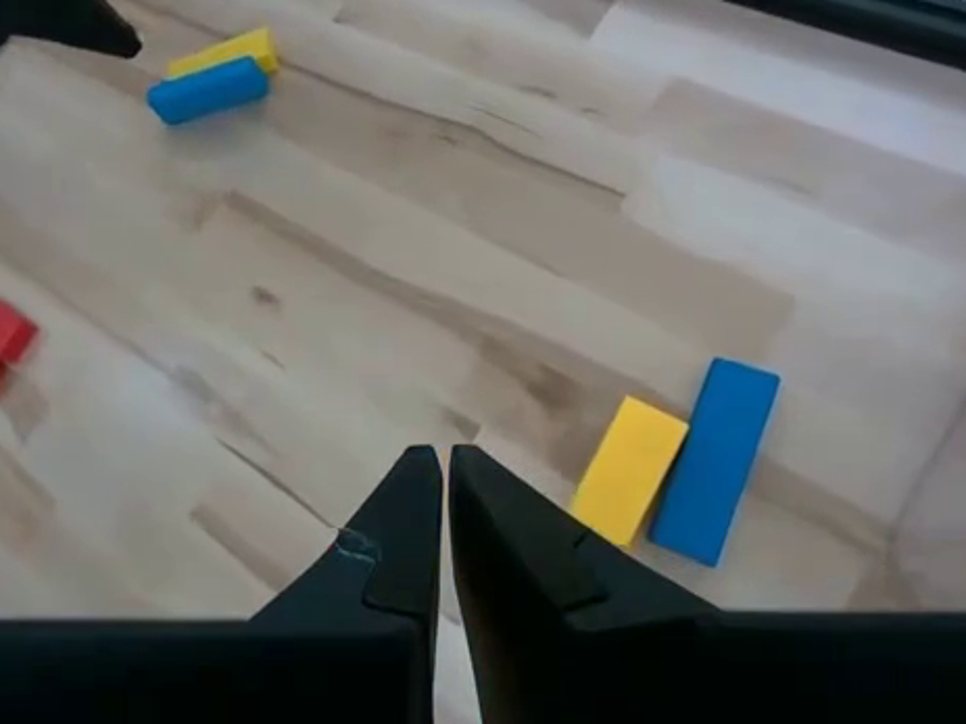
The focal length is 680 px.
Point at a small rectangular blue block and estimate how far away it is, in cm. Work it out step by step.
Pixel: (712, 470)
Endpoints: (682, 551), (749, 367)
Apparent size = √((749 - 682)² + (551 - 367)²) = 196 px
Real size ≈ 8.8 cm
Distance from the camera = focal length · real size / apparent size = 680 · 8.8 / 196 = 30.5 cm
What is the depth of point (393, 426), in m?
0.361
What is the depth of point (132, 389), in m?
0.415
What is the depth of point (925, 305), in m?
0.304
